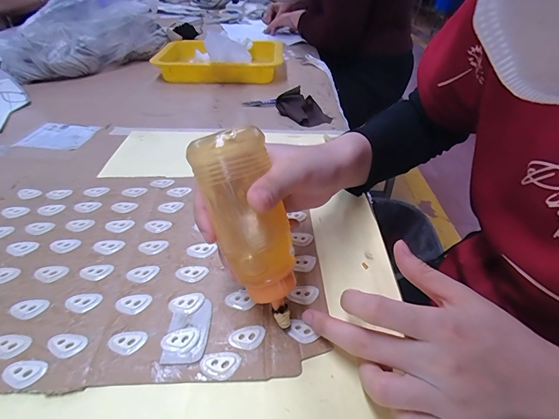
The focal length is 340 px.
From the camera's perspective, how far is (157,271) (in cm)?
28.2

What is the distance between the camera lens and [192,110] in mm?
555

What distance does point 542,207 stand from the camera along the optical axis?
0.243 m

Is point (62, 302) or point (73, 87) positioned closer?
point (62, 302)

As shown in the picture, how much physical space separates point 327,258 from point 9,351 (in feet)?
0.800

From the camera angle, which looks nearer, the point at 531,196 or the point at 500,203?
the point at 531,196

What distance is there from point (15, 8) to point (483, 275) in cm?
172.8

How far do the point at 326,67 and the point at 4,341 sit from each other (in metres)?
0.701

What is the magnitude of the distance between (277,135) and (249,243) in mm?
305

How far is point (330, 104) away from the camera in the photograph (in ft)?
1.906

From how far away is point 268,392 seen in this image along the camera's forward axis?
21.7 centimetres

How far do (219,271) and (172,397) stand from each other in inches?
3.86

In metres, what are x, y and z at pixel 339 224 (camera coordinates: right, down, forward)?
(0.061, 0.015, 0.344)

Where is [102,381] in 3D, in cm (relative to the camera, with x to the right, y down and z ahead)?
(-11.4, 11.1, 21.8)

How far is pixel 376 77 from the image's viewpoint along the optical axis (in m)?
1.019

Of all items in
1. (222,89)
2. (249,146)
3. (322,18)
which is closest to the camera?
(249,146)

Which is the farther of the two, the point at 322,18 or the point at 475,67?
the point at 322,18

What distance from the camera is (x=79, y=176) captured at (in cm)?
39.8

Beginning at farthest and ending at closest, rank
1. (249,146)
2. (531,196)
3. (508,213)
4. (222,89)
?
(222,89)
(508,213)
(531,196)
(249,146)

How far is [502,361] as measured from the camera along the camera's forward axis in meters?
0.194

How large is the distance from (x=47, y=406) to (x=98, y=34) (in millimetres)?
684

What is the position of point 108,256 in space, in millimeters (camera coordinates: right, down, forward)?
(-149, 41, 295)

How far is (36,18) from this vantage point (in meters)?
0.596
